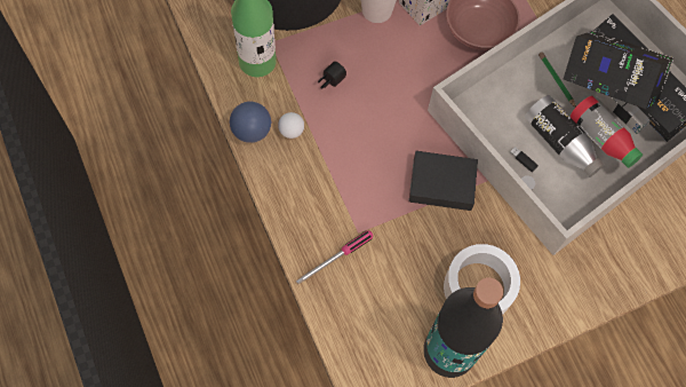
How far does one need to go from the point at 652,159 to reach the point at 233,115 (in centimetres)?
65.5

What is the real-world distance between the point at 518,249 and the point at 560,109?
227mm

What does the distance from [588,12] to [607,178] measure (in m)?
0.31

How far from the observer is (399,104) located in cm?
136.0

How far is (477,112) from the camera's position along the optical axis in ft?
4.45

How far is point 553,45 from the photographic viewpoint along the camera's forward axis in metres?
1.41

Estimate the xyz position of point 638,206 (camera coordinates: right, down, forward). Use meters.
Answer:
(0.456, 0.021, 1.305)

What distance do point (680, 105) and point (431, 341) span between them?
1.744 feet

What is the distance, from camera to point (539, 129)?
131.6 cm

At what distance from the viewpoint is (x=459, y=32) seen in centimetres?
140.6

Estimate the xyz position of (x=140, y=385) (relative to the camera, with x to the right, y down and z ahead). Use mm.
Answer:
(-336, 318, 1455)

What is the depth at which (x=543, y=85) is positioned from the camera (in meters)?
1.38

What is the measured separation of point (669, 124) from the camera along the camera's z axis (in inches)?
50.20

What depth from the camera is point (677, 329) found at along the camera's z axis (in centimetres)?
192.6

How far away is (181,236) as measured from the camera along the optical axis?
77.84 inches

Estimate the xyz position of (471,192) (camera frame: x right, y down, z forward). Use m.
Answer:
(0.192, -0.001, 1.274)
